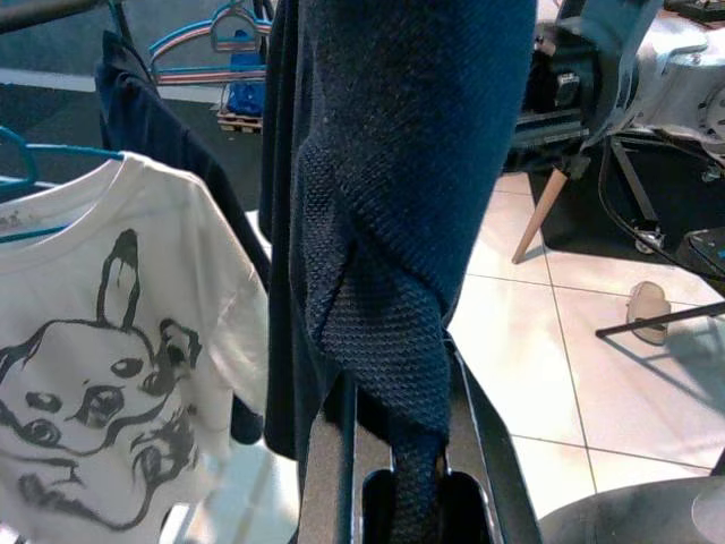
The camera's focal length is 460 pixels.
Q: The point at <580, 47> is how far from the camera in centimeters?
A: Roughly 20.8 cm.
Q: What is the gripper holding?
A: Dark navy knit fabric
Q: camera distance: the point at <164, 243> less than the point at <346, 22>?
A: no
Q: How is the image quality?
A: Bright but grainy and slightly soft
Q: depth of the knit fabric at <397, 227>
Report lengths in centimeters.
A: That's 6.9 cm.
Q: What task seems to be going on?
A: A robot seems to be handling clothes at a hanging rack.
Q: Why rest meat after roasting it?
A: Resting lets the juices settle so less runs out when the meat is cut.
